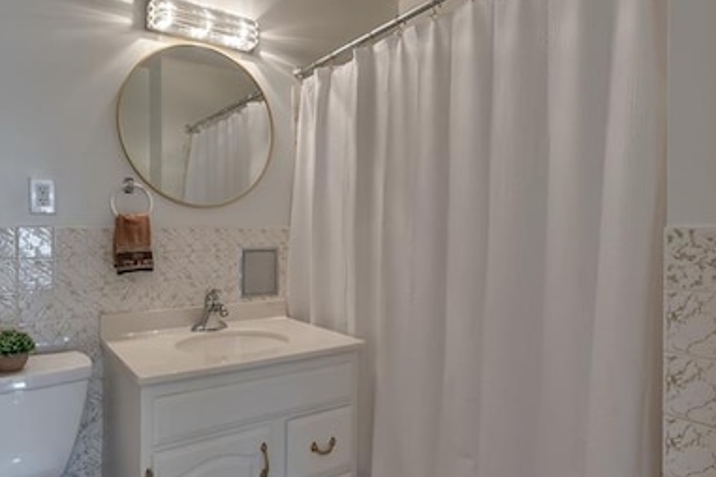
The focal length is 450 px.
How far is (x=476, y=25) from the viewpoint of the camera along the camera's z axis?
54.9 inches

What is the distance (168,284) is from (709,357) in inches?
62.3

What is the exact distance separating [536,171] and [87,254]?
4.82 ft

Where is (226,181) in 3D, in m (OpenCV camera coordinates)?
(-0.58, -0.24, 1.88)

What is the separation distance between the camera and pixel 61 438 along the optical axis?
124cm

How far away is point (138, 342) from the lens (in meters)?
1.53

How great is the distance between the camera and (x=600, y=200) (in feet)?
3.77

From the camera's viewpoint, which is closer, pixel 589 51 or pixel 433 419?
pixel 589 51

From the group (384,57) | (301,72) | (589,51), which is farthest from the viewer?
(301,72)

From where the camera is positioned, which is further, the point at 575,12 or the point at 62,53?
the point at 62,53

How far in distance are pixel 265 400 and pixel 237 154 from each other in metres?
1.06

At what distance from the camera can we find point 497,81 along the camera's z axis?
1.32 metres

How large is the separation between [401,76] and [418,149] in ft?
0.92

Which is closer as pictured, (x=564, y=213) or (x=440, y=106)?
(x=564, y=213)

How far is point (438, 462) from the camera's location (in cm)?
146

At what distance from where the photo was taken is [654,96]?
1.05 meters

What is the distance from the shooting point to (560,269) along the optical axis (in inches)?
46.8

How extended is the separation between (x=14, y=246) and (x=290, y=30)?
4.80ft

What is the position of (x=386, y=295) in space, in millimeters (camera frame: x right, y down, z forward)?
(85, 209, 1658)

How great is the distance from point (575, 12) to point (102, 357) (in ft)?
5.79

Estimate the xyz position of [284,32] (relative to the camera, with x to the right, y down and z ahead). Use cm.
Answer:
(-35, -93, 206)

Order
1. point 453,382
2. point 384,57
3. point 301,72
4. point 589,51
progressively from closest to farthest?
point 589,51, point 453,382, point 384,57, point 301,72

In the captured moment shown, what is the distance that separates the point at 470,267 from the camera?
139cm
